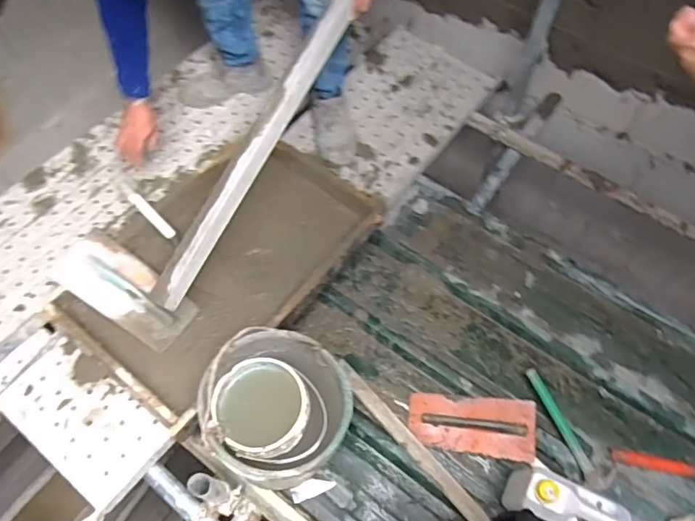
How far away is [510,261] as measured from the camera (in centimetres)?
158.3

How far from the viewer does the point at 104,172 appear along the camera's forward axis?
1577 mm

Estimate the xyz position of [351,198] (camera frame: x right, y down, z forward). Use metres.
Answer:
(0.010, -0.175, 1.508)

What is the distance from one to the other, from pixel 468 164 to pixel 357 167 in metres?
0.992

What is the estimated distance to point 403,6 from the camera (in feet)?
6.664

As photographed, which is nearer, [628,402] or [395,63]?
[628,402]

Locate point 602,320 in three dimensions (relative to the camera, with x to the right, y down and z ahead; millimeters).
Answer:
(734, 177, 1497)

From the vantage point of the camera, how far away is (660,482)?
1.269 metres

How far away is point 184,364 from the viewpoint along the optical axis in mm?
1257

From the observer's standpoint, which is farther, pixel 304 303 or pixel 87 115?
pixel 87 115

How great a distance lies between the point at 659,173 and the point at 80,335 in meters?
1.968

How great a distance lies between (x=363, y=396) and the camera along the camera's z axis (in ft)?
4.467

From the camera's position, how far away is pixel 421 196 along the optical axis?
1.722m

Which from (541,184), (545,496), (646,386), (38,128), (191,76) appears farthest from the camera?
(541,184)

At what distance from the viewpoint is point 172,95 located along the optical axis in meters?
1.743

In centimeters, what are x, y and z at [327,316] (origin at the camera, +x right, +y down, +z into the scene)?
(-5.6, 16.4, 148.1)

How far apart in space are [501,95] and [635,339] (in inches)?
40.59

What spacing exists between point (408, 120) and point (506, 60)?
1.720 feet

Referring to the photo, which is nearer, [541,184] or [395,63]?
[395,63]

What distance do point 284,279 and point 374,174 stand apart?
1.542 ft

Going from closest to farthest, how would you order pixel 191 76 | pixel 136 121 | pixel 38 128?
1. pixel 136 121
2. pixel 191 76
3. pixel 38 128

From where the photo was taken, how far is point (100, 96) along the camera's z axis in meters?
2.201

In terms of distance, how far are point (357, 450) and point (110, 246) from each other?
0.821m
